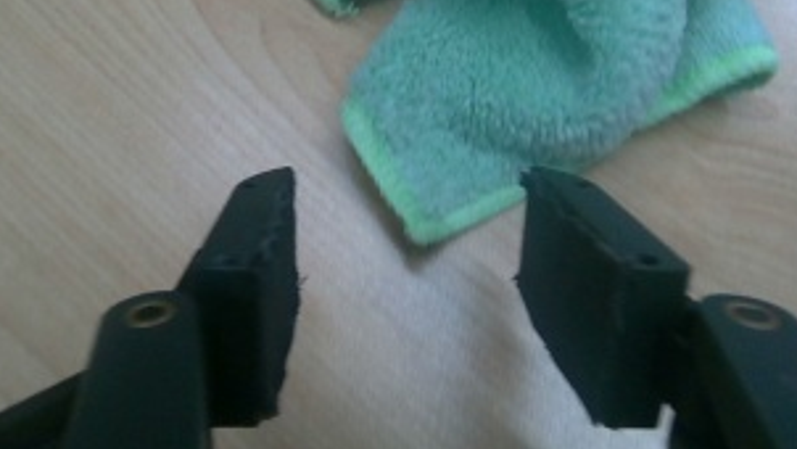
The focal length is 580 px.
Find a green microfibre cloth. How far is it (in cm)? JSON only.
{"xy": [581, 27], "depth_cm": 12.5}
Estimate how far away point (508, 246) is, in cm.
13.4
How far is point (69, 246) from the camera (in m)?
0.140
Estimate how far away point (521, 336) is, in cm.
12.5
